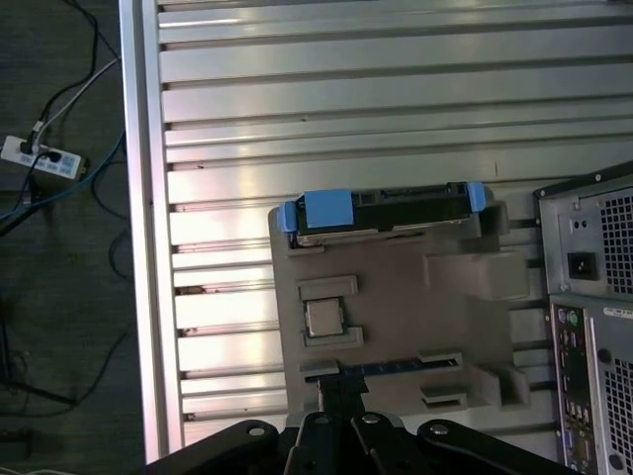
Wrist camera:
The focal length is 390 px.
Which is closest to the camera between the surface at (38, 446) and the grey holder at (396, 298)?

grey holder at (396, 298)

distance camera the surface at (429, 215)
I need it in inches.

8.8

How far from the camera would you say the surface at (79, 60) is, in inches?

48.3

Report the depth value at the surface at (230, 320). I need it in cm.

37.3

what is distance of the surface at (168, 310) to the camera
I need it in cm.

37.1

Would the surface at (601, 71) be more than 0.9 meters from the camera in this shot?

no

